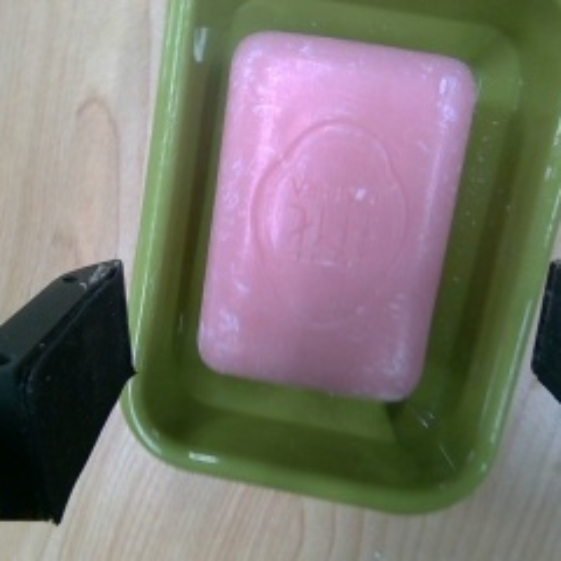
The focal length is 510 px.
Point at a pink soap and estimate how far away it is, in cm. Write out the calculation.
Pixel: (347, 111)
Edges: (304, 387), (359, 43)
Size in the image = sqrt((359 - 304)^2 + (387 - 43)^2) = 348 px
True size ≈ 7.3 cm
Distance from the camera = focal length * true size / size in the image = 510 * 7.3 / 348 = 10.7 cm
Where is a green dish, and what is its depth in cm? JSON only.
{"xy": [389, 456], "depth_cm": 12.6}
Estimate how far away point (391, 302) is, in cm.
10.7
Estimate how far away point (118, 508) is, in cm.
16.7
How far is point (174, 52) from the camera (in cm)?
10.6
